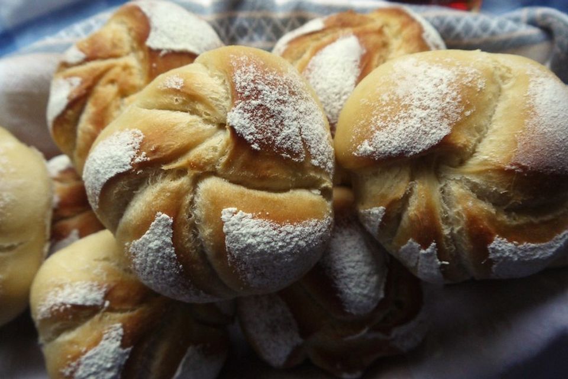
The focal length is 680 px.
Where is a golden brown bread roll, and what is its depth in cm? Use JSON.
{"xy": [218, 177], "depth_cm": 23.2}
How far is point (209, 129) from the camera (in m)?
0.235
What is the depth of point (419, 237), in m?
0.243
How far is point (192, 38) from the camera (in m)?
0.298
